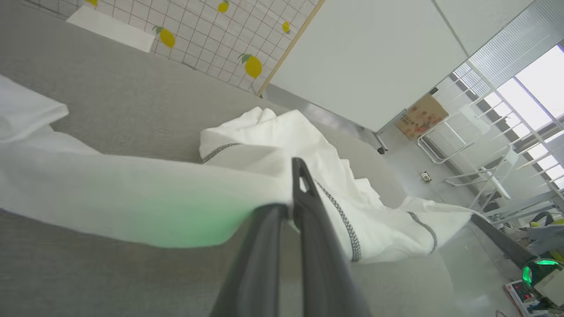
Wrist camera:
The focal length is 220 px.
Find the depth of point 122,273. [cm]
about 17.4 centimeters
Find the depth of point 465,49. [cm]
about 130.4 centimeters
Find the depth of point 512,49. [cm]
about 240.1 centimeters
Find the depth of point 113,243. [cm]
about 18.1 centimeters
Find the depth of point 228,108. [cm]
about 38.0 centimeters
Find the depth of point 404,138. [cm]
about 257.0 centimeters
